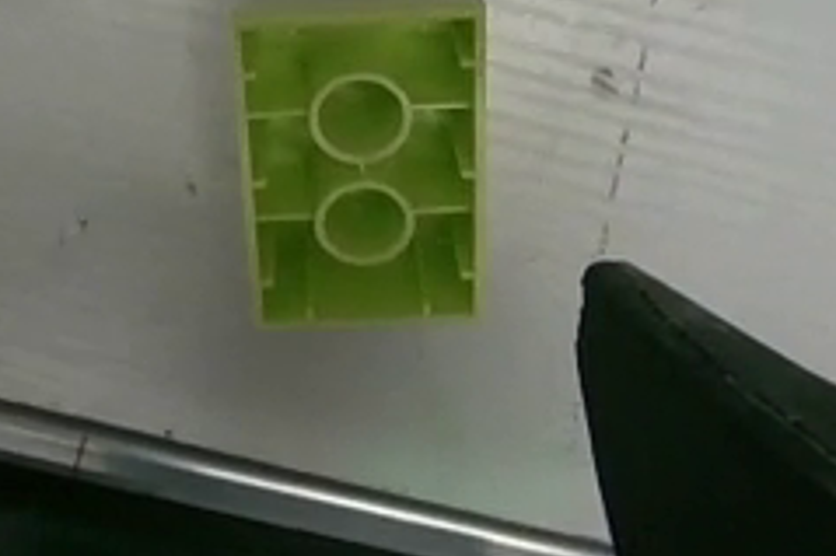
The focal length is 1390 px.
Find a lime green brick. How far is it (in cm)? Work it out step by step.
Location: (362, 99)
Endpoints: (247, 170), (481, 156)
Size in the image = √((481 - 247)² + (170 - 156)²) = 234 px
True size ≈ 3.1 cm
Depth = focal length · true size / size in the image = 1390 · 3.1 / 234 = 18.4 cm
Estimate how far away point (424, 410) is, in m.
0.228
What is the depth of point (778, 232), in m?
0.209
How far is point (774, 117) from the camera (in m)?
0.199
